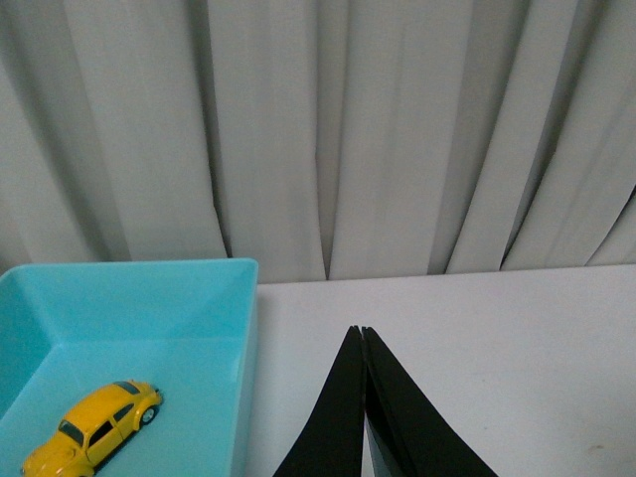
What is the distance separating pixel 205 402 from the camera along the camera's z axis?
375 mm

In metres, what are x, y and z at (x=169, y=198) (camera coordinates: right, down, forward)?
(-0.165, -0.051, 0.440)

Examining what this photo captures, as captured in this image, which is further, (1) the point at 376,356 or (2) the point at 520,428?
(2) the point at 520,428

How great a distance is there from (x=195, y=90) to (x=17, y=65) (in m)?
0.166

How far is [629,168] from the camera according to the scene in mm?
465

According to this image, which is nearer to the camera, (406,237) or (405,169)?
(405,169)

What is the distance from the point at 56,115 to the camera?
0.408m

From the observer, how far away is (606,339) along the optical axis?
45.3 cm

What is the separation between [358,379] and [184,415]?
1.115ft

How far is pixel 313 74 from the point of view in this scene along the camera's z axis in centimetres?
37.5

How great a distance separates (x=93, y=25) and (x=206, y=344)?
0.324 meters

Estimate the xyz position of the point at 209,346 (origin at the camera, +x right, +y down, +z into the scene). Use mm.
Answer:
(-119, 112, 434)

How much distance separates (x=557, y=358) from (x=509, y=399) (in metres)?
0.091

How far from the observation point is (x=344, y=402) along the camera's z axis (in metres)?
0.072

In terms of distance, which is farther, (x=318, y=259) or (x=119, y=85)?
(x=318, y=259)

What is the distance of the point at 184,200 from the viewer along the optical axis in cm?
44.2

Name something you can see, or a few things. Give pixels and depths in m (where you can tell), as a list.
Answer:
- shallow turquoise plastic tray (199, 297)
- small rounded beetle toy car (94, 427): 0.303 m

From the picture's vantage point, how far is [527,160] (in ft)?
1.477
